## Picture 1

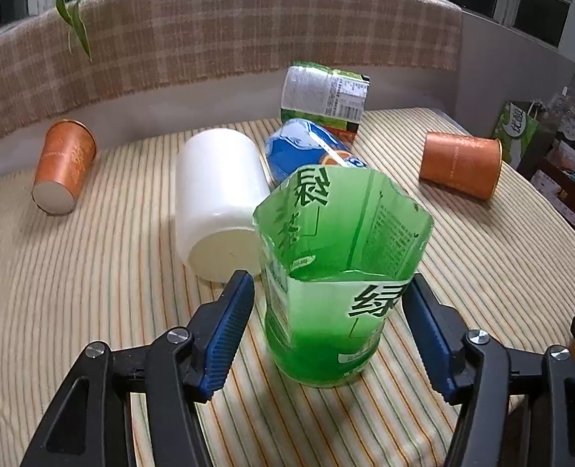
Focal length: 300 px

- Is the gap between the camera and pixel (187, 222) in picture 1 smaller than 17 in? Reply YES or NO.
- YES
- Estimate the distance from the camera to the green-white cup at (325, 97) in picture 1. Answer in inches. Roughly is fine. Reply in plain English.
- Looks like 12 in.
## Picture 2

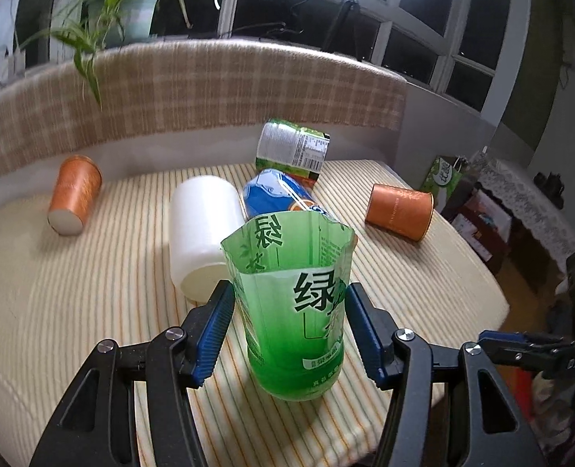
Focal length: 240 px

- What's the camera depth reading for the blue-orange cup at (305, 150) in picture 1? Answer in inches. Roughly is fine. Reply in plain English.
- Looks like 9 in.
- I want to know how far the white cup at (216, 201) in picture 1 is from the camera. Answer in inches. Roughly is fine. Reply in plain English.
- Estimated at 7 in.
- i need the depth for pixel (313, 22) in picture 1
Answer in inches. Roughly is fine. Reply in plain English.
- The depth is 12 in.
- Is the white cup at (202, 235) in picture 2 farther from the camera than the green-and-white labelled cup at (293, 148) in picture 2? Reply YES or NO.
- NO
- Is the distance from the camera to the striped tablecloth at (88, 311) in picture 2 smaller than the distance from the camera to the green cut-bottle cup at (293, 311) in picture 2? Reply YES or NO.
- NO
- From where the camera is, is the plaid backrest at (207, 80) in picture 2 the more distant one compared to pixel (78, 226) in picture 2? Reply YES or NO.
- YES
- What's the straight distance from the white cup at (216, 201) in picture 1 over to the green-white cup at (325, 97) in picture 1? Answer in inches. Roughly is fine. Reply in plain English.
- Estimated: 8 in.
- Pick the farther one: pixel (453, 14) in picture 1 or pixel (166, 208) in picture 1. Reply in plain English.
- My answer is pixel (453, 14) in picture 1.
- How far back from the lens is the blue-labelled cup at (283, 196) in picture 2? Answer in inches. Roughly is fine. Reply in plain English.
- Approximately 9 in.
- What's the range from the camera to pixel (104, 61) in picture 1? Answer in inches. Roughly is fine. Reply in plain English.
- 10 in or so.
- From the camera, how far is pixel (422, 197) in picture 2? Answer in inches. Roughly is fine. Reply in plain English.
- Pixel (422, 197) in picture 2 sits about 11 in away.
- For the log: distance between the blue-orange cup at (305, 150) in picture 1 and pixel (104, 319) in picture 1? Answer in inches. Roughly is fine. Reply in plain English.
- They're about 8 in apart.
